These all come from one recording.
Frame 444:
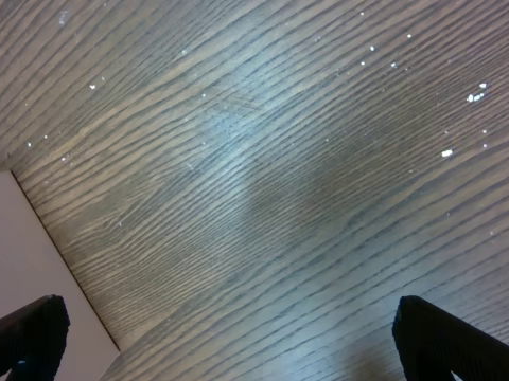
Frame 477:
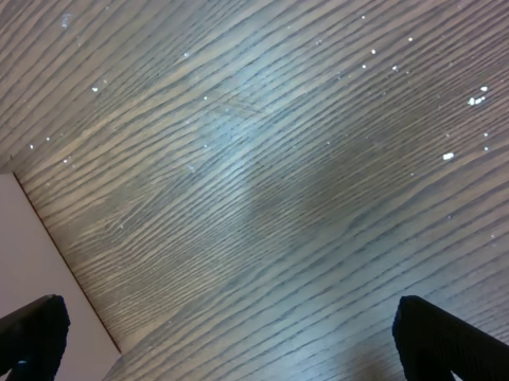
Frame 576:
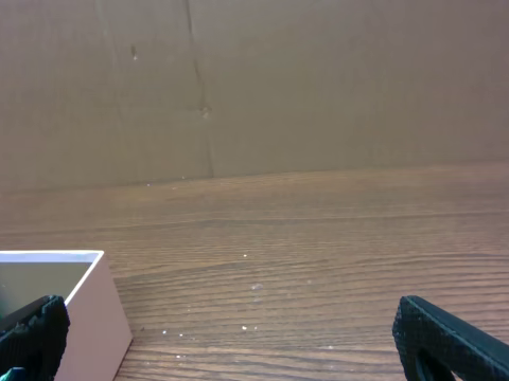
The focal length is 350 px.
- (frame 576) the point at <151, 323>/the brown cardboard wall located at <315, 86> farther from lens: brown cardboard wall located at <315, 86>
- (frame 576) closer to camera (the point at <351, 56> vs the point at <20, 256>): point at <20, 256>
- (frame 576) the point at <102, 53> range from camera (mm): 539
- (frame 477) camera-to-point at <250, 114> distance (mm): 250
